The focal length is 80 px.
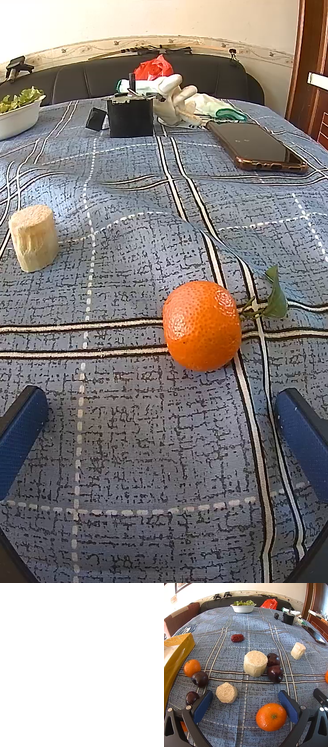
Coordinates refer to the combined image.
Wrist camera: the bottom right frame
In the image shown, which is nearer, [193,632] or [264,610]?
[193,632]

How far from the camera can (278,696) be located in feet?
0.339

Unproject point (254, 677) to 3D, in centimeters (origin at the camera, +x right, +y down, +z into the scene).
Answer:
(1.4, 2.1, 12.9)

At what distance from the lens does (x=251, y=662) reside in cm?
11.2

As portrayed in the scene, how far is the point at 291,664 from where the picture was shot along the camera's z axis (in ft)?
0.481

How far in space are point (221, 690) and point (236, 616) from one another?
0.975 feet

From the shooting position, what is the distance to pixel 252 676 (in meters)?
0.128

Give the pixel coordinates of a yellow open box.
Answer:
(164,663)

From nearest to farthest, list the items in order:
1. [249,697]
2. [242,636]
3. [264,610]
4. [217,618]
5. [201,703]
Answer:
1. [201,703]
2. [249,697]
3. [242,636]
4. [217,618]
5. [264,610]

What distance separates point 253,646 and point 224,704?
140mm

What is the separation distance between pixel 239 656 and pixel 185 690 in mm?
132

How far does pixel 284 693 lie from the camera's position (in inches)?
3.57

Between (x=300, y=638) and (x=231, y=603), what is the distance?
136.2 cm

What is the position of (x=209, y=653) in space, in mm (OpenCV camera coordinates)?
(-85, -27, 165)

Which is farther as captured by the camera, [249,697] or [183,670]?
[183,670]

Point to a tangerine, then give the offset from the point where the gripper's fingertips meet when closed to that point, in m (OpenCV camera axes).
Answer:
[271, 717], offset (0.028, 0.016, -0.062)

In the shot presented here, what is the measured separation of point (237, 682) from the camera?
0.123 m

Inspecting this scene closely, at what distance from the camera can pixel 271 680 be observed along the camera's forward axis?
114 millimetres

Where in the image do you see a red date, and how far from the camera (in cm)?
[237, 638], 17.8 cm

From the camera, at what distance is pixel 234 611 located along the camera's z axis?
379 mm
